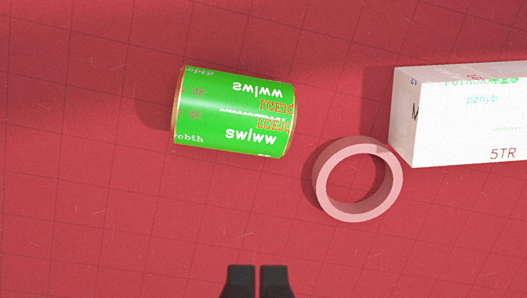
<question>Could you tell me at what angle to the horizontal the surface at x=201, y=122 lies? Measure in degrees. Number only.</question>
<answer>3</answer>
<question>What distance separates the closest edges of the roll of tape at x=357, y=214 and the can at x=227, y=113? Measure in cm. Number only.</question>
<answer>5.4</answer>
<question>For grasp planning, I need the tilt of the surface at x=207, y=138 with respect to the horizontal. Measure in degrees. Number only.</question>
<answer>27</answer>
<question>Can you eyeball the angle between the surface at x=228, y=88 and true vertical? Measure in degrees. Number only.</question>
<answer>38</answer>
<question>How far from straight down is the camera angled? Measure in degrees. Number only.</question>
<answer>24</answer>
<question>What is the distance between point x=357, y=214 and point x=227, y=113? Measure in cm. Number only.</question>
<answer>20.7</answer>
